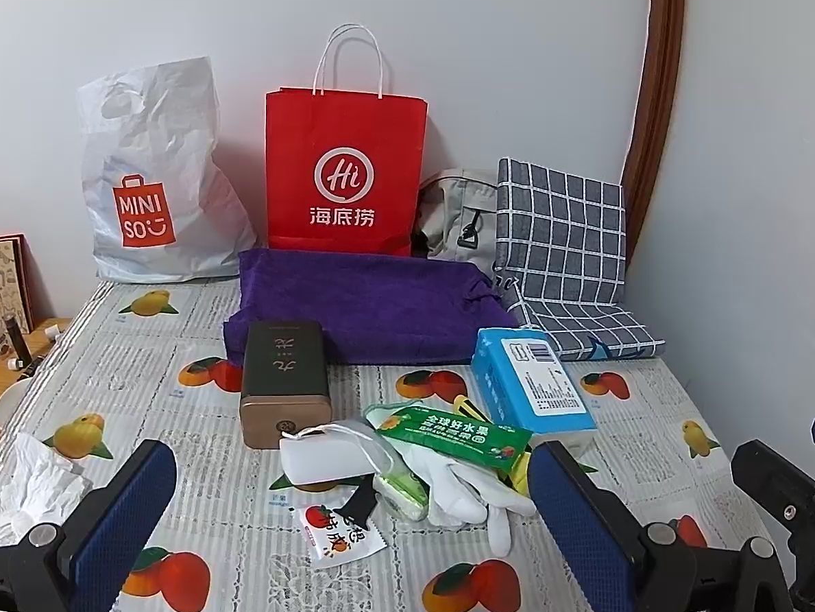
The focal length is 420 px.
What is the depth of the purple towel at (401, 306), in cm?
55.6
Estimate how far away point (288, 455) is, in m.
0.33
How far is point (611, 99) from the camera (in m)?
0.63
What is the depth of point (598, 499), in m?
0.07
